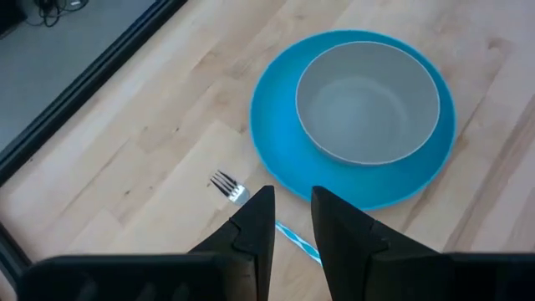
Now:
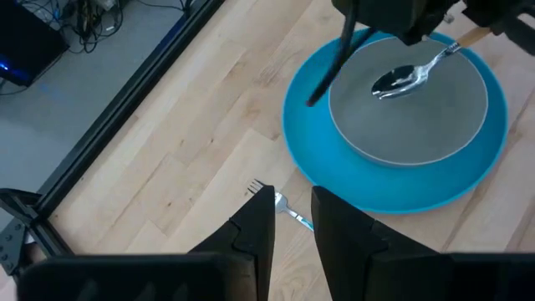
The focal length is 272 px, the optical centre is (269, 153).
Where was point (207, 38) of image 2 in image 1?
[180, 23]
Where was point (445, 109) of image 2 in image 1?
[403, 115]
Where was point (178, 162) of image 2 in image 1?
[140, 149]
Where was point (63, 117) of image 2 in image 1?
[14, 94]
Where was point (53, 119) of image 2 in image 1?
[2, 96]
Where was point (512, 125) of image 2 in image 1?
[460, 134]
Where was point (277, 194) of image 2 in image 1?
[241, 187]
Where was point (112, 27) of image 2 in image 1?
[78, 2]
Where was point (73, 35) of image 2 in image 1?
[32, 6]
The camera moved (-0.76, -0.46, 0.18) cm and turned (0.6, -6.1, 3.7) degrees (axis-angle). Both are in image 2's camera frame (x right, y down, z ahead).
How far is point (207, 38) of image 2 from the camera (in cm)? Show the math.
Same point in image 1: (180, 23)
Lens distortion: small
With the camera's turn undone = (180, 23) rotated by (-0.6, 6.1, -3.7) degrees = (204, 35)
Parallax in x = 204 - 207 = -3 px, too small to triangulate
Estimated depth: about 48.3 cm
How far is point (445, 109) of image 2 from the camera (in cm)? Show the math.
Same point in image 1: (403, 115)
Lens distortion: small
With the camera's turn undone = (403, 115) rotated by (-0.6, 6.1, -3.7) degrees = (438, 106)
Parallax in x = 438 - 445 = -7 px, too small to triangulate
Estimated depth: about 32.0 cm
